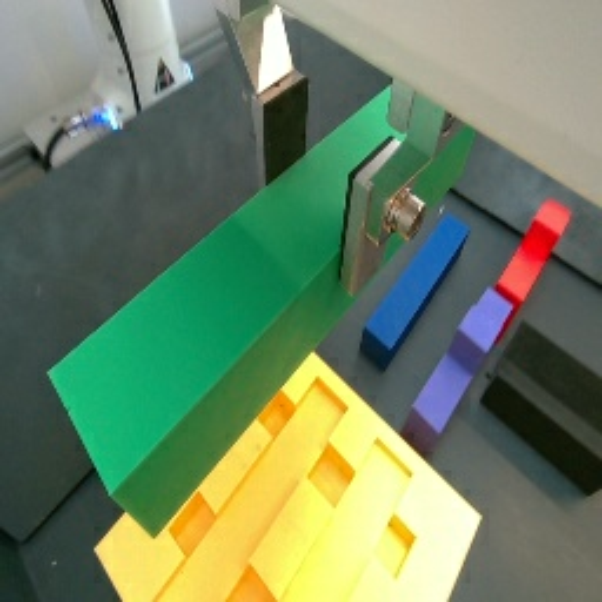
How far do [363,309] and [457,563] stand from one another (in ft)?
0.80

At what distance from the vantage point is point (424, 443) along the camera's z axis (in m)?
0.36

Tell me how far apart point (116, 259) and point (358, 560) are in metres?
0.32

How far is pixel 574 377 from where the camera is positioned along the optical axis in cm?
40.7

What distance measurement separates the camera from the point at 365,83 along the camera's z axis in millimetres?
597

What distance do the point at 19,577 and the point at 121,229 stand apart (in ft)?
0.85

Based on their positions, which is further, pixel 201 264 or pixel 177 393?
pixel 201 264

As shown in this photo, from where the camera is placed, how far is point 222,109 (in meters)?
0.46

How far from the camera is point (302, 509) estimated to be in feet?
1.03

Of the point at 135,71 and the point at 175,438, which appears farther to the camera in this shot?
the point at 135,71

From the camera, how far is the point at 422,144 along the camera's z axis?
0.11 m

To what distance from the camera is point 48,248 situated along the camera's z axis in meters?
0.35

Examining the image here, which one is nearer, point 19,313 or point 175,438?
point 175,438

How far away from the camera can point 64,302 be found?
1.190 feet

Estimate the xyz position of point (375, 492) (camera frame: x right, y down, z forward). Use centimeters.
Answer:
(7.3, 12.8, 33.0)

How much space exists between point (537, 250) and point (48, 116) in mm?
817

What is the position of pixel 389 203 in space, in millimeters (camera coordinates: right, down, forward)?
(27, -21, 103)

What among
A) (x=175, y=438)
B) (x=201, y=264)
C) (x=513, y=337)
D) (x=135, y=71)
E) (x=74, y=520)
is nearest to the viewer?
(x=175, y=438)

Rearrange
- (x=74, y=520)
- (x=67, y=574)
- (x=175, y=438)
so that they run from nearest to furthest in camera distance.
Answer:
(x=175, y=438)
(x=67, y=574)
(x=74, y=520)

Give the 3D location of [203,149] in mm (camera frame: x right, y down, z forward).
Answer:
(-109, -139, 442)

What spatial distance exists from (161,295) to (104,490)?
33.1 cm

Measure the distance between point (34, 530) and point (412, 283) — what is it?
0.45 metres

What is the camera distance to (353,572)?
11.83 inches
